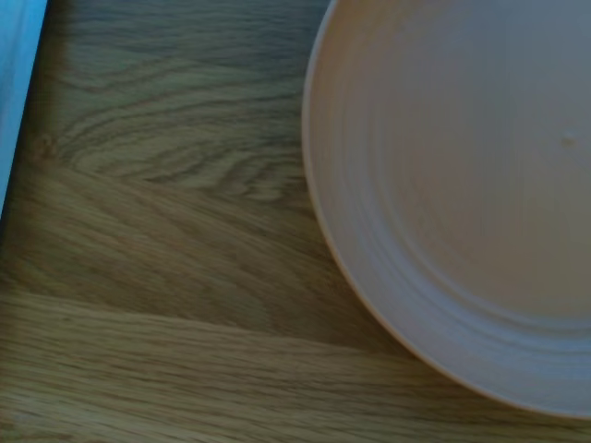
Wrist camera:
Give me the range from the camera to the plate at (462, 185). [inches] 8.8 in
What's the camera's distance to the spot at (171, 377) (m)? 0.228 m
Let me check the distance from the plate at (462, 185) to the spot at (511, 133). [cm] 2.8 cm
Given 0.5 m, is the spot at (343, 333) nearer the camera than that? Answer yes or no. yes
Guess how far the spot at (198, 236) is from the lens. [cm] 23.1 cm
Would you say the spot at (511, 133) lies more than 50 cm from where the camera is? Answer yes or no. no
